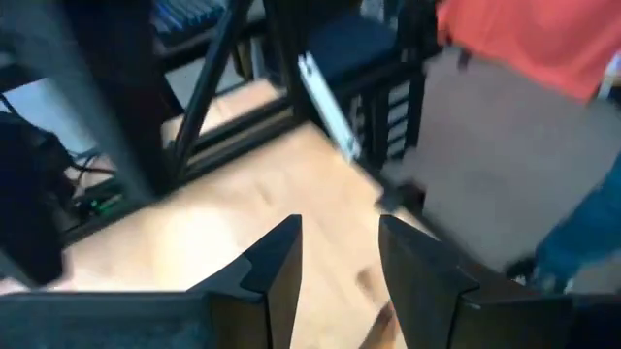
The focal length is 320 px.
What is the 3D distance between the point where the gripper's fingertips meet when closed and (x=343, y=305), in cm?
21.8

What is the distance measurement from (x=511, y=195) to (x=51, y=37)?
4.599 ft

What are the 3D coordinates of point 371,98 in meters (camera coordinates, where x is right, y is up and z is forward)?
(0.095, 0.130, 0.513)

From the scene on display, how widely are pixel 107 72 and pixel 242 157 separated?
0.380 metres

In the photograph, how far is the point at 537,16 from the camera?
56.72 inches

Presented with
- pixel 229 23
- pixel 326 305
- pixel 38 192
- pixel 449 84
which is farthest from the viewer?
pixel 449 84

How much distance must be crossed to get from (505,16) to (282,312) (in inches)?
76.86

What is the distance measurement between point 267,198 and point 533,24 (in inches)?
67.07

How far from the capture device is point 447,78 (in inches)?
68.00

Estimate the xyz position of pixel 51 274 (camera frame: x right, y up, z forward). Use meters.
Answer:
(-0.096, -0.036, 0.114)

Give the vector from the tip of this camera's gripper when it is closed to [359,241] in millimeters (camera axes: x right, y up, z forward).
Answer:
(40, -50, 232)

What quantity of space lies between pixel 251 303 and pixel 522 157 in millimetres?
1536

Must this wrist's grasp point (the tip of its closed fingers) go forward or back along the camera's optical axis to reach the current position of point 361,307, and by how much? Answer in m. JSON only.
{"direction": "forward", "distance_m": 0.187}

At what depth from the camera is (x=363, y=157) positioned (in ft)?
1.384

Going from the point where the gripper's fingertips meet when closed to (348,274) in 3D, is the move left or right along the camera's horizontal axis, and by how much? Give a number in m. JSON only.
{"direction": "right", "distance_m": 0.026}

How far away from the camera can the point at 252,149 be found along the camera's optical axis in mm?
470

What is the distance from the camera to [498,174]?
127.1cm

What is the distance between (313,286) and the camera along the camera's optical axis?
31.8 cm

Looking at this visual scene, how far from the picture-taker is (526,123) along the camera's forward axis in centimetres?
141.5

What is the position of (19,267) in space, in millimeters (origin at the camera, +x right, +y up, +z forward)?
(-100, -30, 106)

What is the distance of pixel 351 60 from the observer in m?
0.528

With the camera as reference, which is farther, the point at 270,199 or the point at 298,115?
the point at 298,115

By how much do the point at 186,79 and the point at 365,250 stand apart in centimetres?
58.9

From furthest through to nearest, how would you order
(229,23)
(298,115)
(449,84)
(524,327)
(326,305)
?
(449,84) > (298,115) > (229,23) > (326,305) > (524,327)

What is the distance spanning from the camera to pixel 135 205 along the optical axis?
0.423 metres

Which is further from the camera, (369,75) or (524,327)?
(369,75)

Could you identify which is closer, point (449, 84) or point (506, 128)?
point (506, 128)
